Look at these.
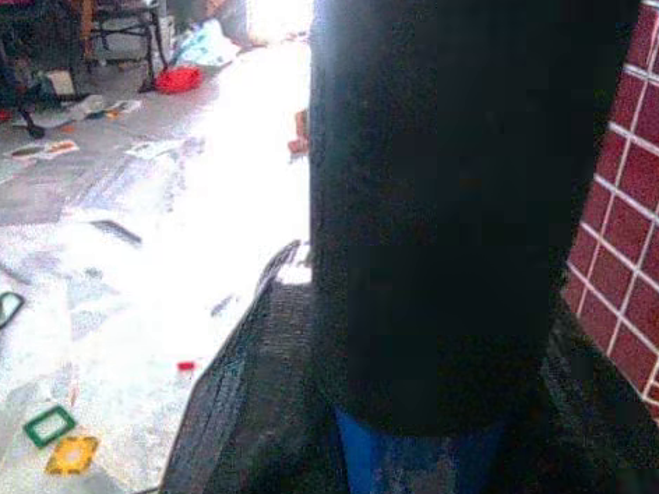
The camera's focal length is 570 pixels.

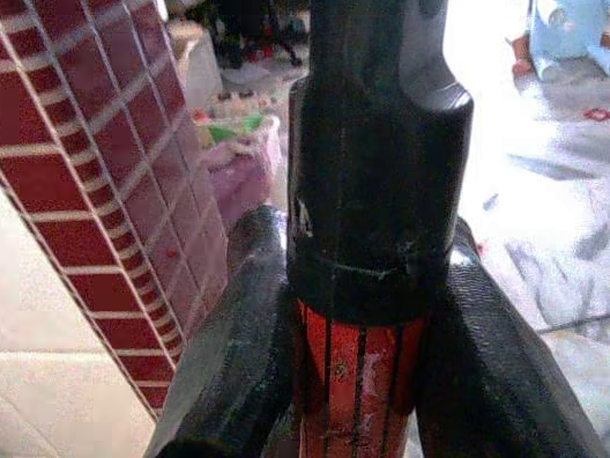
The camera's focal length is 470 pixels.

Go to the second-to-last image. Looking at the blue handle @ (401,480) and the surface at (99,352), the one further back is the surface at (99,352).
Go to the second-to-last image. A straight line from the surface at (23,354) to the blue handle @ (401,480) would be 1333 mm long.
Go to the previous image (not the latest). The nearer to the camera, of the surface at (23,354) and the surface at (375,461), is the surface at (375,461).
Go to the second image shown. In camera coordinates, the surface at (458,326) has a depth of 61 mm.
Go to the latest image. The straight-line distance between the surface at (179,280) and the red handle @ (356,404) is 345 mm.
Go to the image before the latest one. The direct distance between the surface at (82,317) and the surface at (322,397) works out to 1375 mm.
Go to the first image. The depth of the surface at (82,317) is 1311 mm.
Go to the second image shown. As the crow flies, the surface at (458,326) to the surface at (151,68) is 366 mm.
